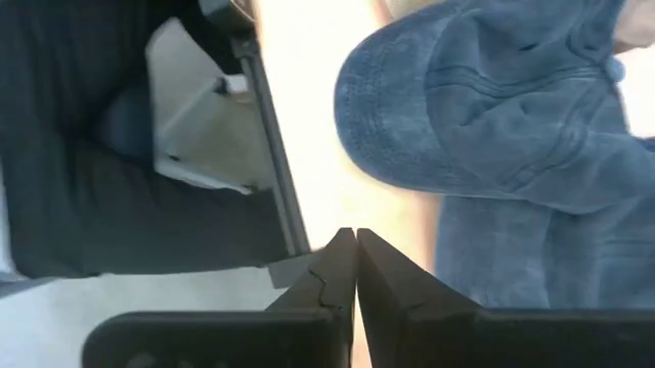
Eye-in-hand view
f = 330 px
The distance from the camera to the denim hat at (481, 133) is 7.6 inches.
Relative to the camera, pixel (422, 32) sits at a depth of 8.3 inches.
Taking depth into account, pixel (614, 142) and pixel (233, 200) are 22.6 inches apart.
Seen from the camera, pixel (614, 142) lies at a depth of 7.1 inches.
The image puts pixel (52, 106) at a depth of 22.6 inches.
